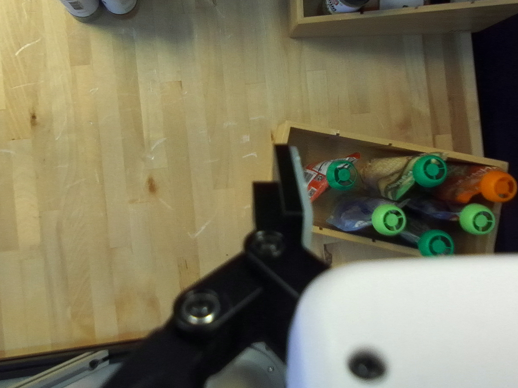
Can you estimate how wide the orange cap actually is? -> Around 3.5 cm
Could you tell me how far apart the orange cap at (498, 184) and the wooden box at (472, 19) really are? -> Around 22.9 cm
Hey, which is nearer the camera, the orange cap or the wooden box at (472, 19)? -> The orange cap
